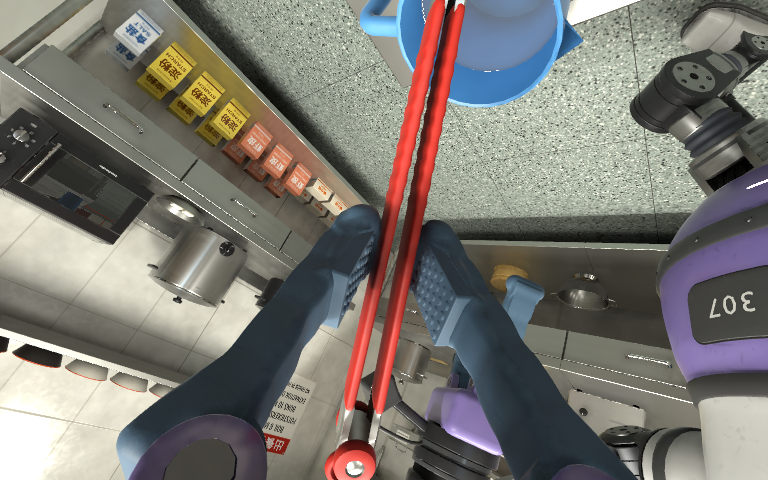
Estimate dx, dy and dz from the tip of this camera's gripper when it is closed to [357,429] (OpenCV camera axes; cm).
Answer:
(-1.4, 7.3, 0.1)

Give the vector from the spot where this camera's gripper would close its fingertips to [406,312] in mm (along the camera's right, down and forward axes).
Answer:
(124, 409, 1814)

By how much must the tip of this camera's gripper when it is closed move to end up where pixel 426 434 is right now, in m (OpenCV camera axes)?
(0.030, 0.154, 0.139)

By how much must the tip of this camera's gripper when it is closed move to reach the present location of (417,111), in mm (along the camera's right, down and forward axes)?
(7, -43, -24)

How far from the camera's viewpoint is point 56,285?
1.530 m

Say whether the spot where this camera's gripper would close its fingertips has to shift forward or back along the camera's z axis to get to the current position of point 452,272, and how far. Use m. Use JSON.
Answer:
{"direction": "back", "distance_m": 0.027}

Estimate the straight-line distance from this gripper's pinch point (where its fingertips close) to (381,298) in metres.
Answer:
2.021

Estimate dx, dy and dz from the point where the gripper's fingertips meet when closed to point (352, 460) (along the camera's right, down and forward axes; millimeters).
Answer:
(-15, 78, -11)

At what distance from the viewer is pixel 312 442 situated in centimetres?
255.6

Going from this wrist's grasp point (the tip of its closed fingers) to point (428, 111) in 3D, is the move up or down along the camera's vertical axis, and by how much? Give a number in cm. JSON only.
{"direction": "up", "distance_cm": 4.6}

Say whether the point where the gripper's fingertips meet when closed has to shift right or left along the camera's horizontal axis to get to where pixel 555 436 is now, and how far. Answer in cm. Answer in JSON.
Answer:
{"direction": "right", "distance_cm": 3.1}

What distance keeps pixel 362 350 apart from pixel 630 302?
7.175ft

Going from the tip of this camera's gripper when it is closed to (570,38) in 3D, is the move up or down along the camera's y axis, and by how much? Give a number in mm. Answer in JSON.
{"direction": "up", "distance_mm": 126}

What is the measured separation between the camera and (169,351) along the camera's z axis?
6.100 feet

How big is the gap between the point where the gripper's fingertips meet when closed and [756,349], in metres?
0.476

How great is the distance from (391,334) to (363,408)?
0.047 metres

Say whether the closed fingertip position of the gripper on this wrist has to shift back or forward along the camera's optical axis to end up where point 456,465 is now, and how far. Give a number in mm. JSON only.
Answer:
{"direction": "forward", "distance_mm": 121}

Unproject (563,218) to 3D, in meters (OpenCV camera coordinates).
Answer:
(0.945, -0.113, 1.811)

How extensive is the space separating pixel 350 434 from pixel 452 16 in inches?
6.02

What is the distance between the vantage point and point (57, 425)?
5.056 feet
